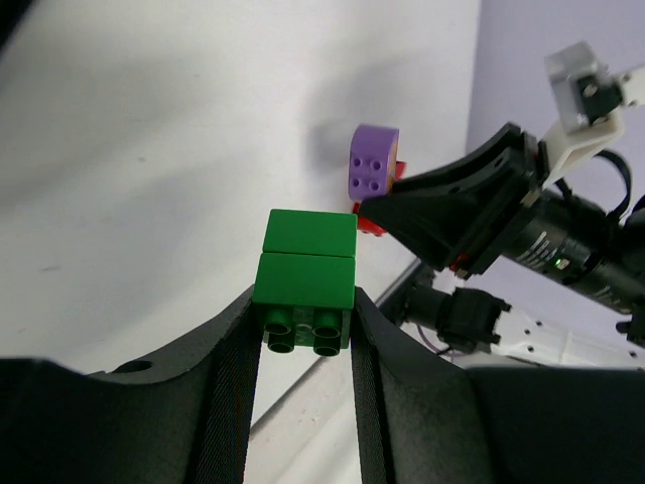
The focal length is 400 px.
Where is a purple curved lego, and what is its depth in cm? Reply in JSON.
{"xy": [375, 143], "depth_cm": 29.1}
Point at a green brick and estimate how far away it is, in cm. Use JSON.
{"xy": [294, 231], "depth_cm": 13.7}
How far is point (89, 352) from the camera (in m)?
0.235
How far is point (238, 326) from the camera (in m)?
0.103
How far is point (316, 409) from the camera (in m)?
0.483
